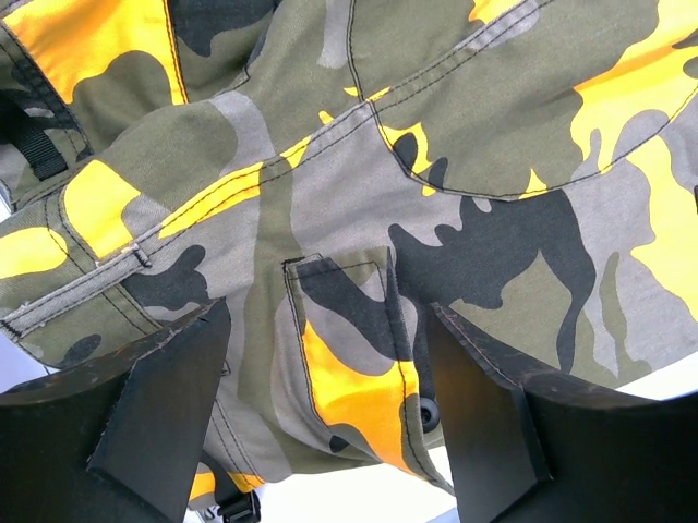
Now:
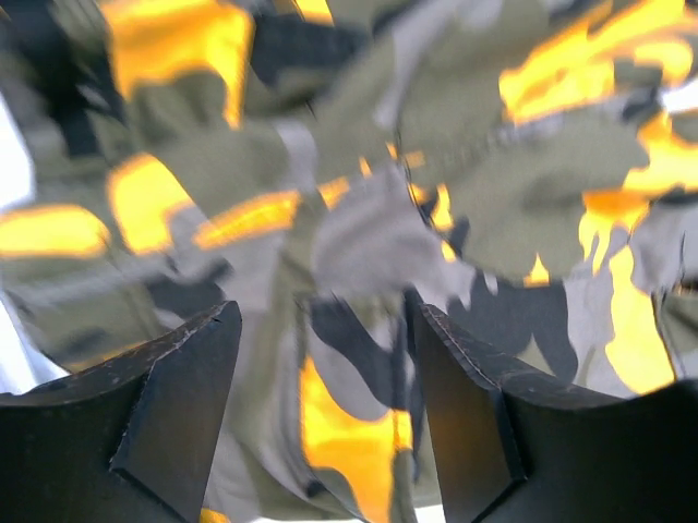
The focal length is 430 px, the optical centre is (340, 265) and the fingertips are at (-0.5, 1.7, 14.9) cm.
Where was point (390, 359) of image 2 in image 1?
[386, 311]
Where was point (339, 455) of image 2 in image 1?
[351, 411]
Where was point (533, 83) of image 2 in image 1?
out of view
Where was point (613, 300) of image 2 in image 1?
[651, 198]
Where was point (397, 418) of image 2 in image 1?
[402, 368]
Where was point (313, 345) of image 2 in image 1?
[308, 309]
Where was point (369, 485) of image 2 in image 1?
[382, 434]
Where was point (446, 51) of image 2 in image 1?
out of view
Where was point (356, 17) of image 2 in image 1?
out of view
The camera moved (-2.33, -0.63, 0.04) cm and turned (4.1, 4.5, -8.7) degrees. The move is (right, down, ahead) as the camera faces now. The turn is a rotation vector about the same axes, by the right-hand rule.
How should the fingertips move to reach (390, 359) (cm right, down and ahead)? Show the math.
In image 1: (386, 311)
Lens distortion: small
With the camera's turn undone = (386, 311) rotated by (-4.1, -4.5, 8.7) degrees = (343, 346)
Shift in x = 343 − 390 = -47 px
Pixels from centre = 343 − 340 = 3 px
Depth = (focal length × move right − pixels from centre × move ahead) ÷ shift = (430 × (-2.33) − 3 × 0.04) ÷ (-47) = (-1001.9 − 0.12) ÷ (-47) = -1002.02 ÷ (-47) = 21.3 cm
Right of the camera = (x − centre x) × depth ÷ focal length = (390 − 340) × 21.3 ÷ 430 = 2.5 cm
Down from the camera = (y − centre y) × depth ÷ focal length = (359 − 265) × 21.3 ÷ 430 = 4.7 cm
From the fingertips = (right, down, depth) − fingertips = (2.5, 4.7, 21.3) − (-0.5, 1.7, 14.9) = (3.0, 3.0, 6.4) cm
Between the fingers? no
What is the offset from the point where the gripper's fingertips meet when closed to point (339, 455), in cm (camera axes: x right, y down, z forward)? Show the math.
In image 1: (351, 411)
Lens distortion: small
With the camera's turn undone = (351, 411) rotated by (-4.1, -4.5, 8.7) degrees = (292, 444)
Shift in x = 292 − 339 = -47 px
Pixels from centre = 292 − 340 = -48 px
Depth = (focal length × move right − pixels from centre × move ahead) ÷ shift = (430 × (-2.33) − (-48) × 0.04) ÷ (-47) = (-1001.9 − (-1.92)) ÷ (-47) = -999.98 ÷ (-47) = 21.3 cm
Right of the camera = (x − centre x) × depth ÷ focal length = (339 − 340) × 21.3 ÷ 430 = 0.0 cm
Down from the camera = (y − centre y) × depth ÷ focal length = (455 − 265) × 21.3 ÷ 430 = 9.4 cm
From the fingertips = (right, down, depth) − fingertips = (0.0, 9.4, 21.3) − (-0.5, 1.7, 14.9) = (0.5, 7.7, 6.4) cm
Between the fingers? no
